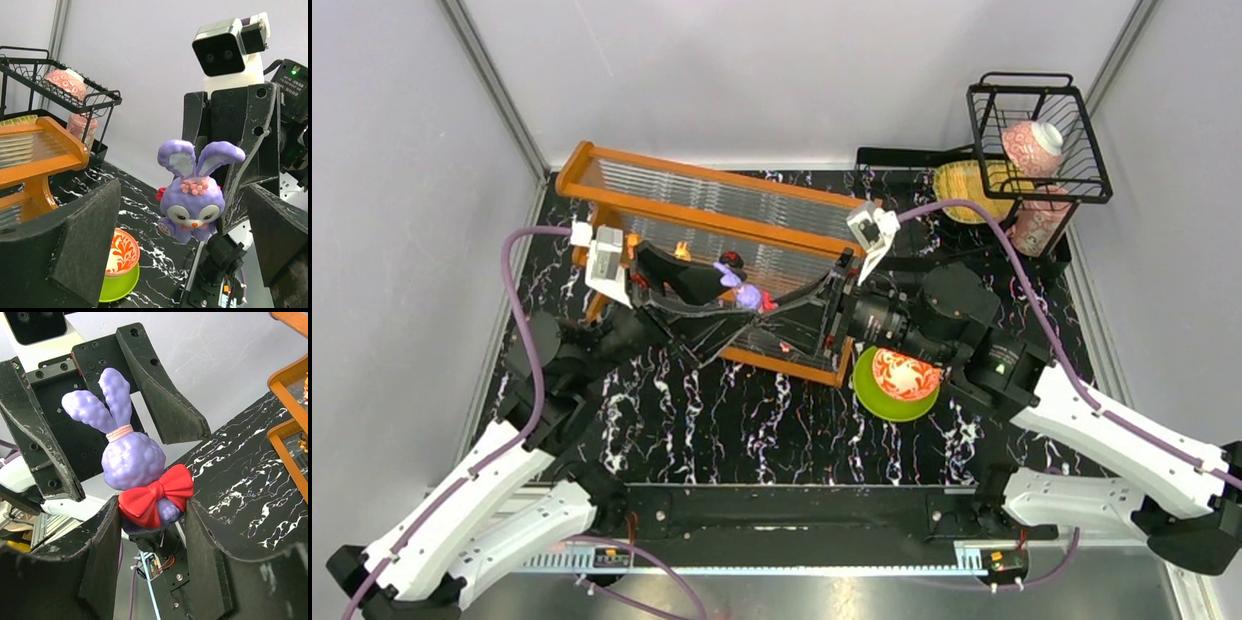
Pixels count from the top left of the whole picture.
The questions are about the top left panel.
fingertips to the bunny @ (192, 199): 2.1 cm
